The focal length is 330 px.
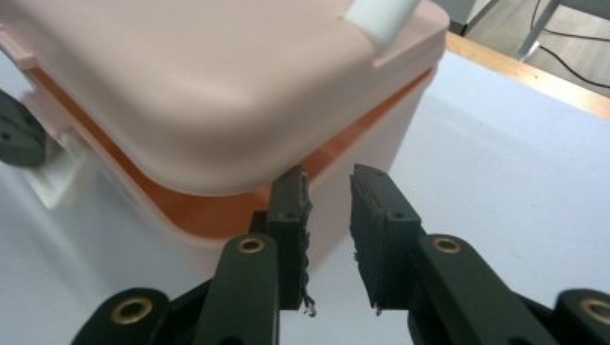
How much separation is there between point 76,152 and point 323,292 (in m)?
0.165

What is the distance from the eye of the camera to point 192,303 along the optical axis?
63mm

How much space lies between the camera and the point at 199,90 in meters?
0.077

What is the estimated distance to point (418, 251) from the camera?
0.070 metres

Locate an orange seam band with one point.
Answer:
(200, 212)

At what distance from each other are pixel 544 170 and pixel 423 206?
4.91 inches

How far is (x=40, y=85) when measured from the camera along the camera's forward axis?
14.4 cm

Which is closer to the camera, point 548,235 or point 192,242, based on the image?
point 192,242

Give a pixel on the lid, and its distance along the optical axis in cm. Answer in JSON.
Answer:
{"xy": [208, 90], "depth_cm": 8.2}

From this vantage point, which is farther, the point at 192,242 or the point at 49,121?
the point at 49,121

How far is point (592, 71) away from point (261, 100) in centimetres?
195.5

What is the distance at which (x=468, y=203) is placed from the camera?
0.884 ft

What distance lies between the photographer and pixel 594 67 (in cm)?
150.2

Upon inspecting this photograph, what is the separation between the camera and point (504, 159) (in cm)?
30.0

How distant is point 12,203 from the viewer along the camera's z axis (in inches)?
9.98

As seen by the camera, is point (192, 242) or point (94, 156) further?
point (94, 156)

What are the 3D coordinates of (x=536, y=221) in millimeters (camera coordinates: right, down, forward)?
(184, 39, 261)

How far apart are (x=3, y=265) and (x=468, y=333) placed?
0.295m

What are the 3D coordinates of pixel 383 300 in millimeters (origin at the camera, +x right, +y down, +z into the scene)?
(19, 30, 78)
